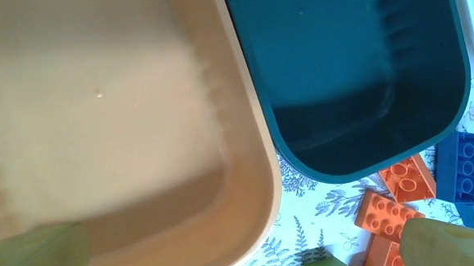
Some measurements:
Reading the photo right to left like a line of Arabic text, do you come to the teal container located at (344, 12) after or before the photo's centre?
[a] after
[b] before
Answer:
[b]
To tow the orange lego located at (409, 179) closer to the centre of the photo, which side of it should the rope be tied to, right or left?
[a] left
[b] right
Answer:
[a]
